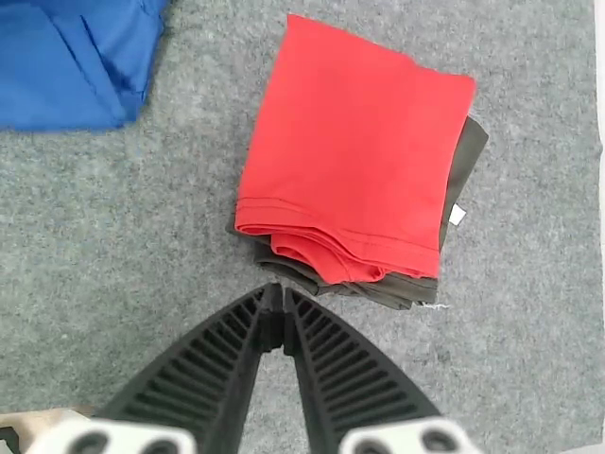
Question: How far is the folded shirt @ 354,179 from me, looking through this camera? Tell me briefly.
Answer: Maybe 28.4 cm.

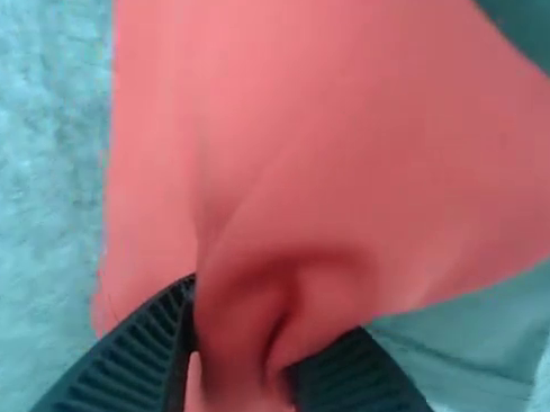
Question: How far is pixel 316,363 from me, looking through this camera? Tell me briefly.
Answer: Maybe 10.0 cm.

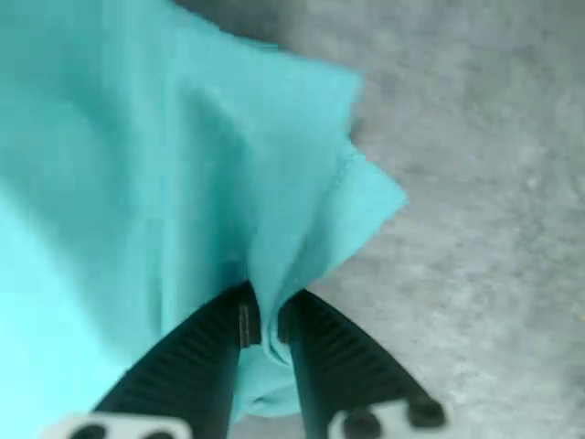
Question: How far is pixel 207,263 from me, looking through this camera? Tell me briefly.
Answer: Maybe 12.7 cm.

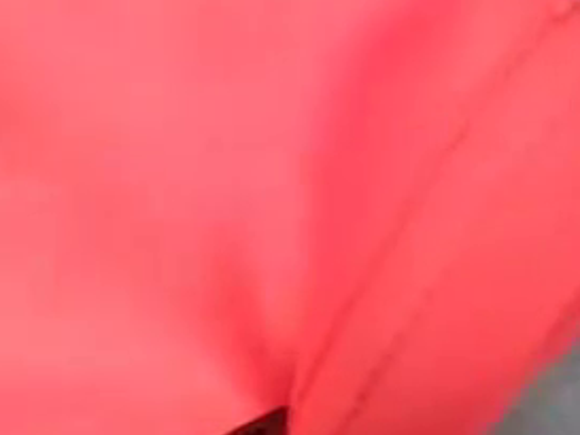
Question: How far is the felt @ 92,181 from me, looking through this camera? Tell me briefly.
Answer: Maybe 13.2 cm.

